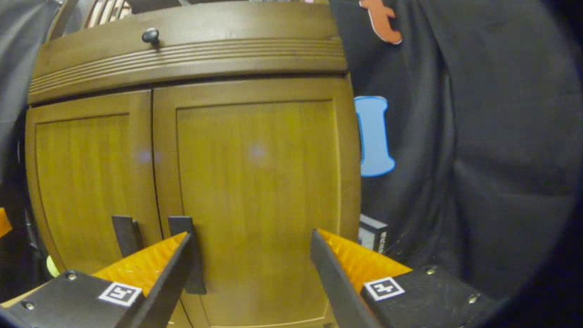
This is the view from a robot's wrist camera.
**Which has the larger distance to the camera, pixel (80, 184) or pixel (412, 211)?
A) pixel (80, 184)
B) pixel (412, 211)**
B

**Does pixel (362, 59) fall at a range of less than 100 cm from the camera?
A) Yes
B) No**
A

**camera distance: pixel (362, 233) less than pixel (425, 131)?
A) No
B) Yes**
B

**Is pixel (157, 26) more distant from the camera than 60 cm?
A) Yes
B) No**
B

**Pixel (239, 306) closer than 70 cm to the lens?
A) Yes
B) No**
A

